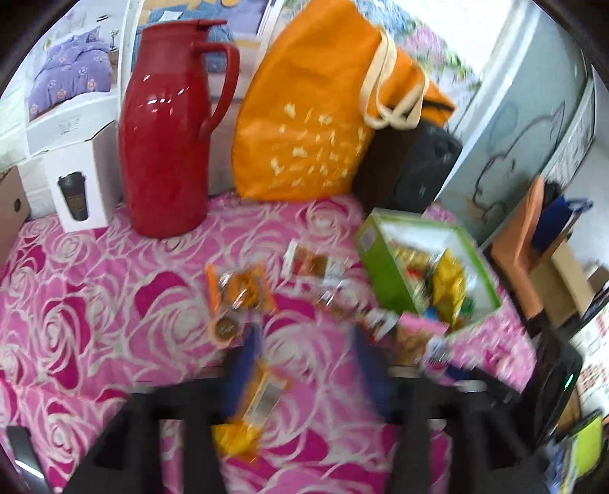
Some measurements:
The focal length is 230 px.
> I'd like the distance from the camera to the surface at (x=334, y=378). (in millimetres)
Roughly 245 millimetres.
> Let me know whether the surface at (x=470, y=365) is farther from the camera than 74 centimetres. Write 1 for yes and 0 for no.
0
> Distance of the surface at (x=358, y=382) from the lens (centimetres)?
That's 25.1 centimetres.
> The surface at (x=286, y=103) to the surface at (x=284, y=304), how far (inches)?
roughly 10.0 inches
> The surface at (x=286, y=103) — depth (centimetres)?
It's about 24.0 centimetres away.
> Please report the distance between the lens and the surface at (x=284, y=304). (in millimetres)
Looks like 284 millimetres.
